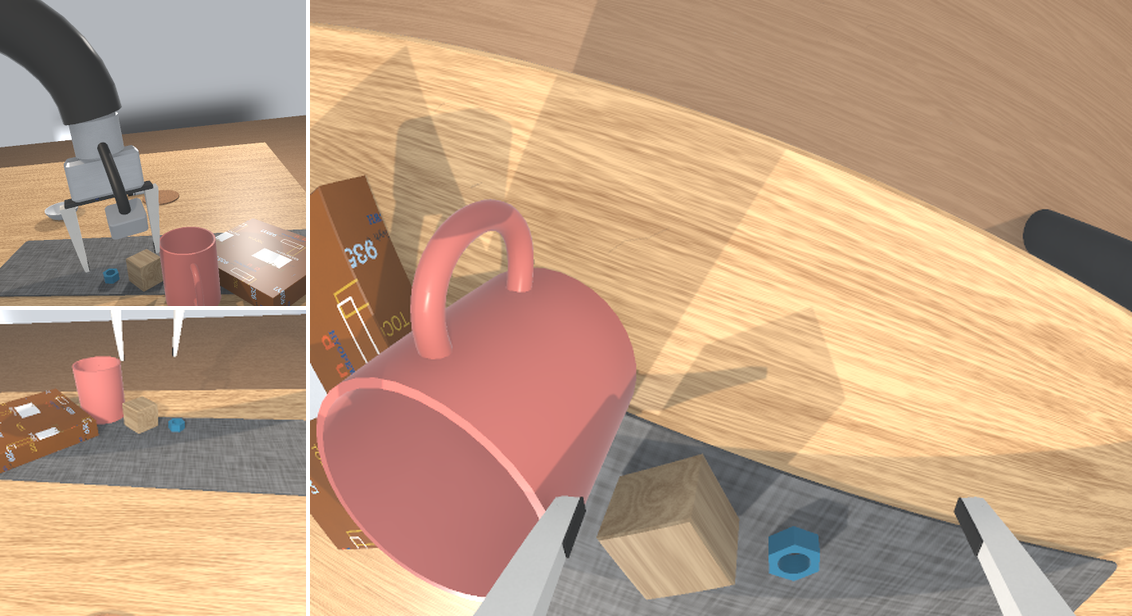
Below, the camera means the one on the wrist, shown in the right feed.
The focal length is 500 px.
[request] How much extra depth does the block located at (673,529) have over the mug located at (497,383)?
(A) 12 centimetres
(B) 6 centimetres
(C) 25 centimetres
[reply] B
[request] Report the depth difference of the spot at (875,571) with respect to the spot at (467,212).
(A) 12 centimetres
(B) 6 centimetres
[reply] A
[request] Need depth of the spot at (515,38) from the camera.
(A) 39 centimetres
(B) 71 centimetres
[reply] B
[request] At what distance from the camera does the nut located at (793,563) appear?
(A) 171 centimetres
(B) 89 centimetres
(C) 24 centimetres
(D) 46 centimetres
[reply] C
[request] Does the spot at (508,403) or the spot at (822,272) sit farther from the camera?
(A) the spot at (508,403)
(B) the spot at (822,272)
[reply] B
